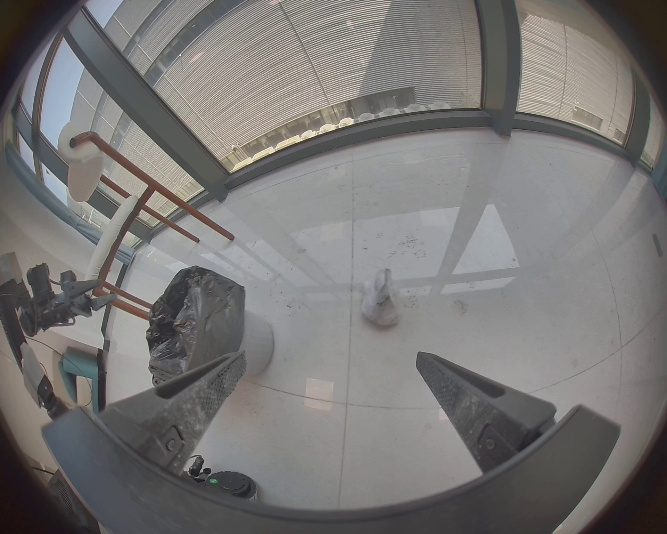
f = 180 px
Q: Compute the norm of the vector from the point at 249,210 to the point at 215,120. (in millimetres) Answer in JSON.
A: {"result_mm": 535}
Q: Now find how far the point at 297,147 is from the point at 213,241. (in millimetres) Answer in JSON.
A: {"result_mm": 623}
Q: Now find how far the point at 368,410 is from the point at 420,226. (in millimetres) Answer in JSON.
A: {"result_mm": 455}
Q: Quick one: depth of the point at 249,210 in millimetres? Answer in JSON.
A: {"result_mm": 774}
